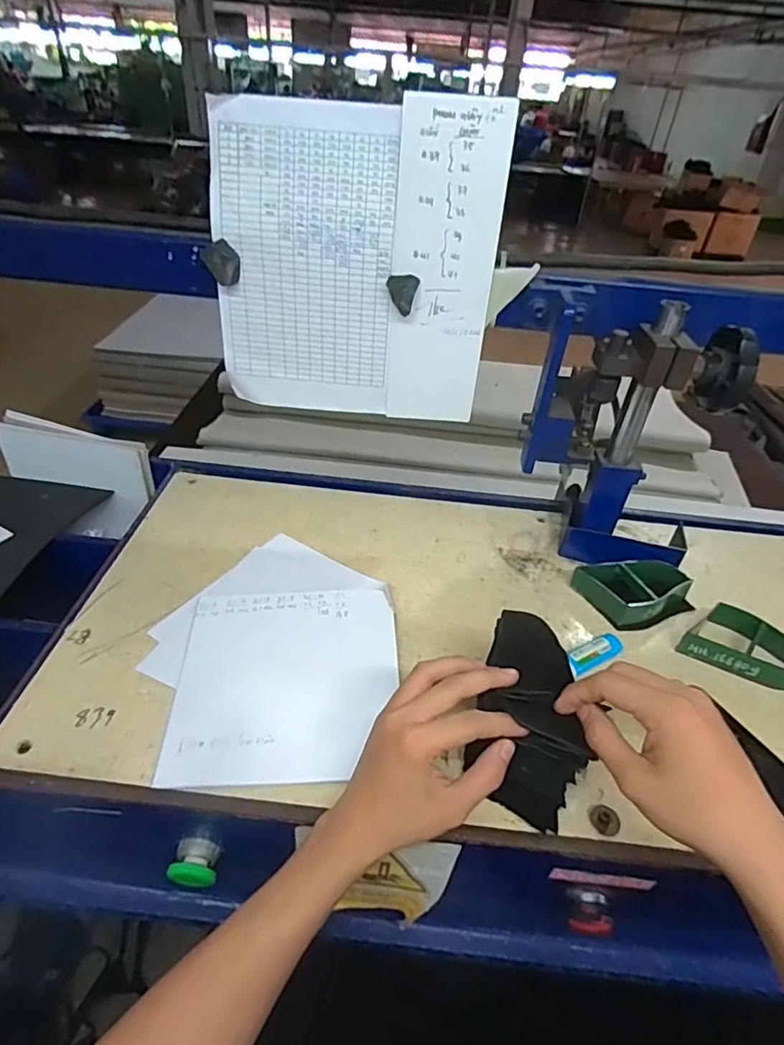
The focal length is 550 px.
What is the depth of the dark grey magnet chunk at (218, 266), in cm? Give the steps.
Endpoints: (208, 242), (237, 283)
Physical span ≈ 5.1 cm
Apparent span = √((237 - 208)² + (283 - 242)²) = 50 px
Depth = focal length × physical span / apparent span = 550 × 5.1 / 50 = 56.1 cm
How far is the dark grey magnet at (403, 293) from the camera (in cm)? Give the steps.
Endpoints: (403, 274), (402, 317)
Physical span ≈ 4.4 cm
Apparent span = √((403 - 402)² + (317 - 274)²) = 43 px
Depth = focal length × physical span / apparent span = 550 × 4.4 / 43 = 56.3 cm
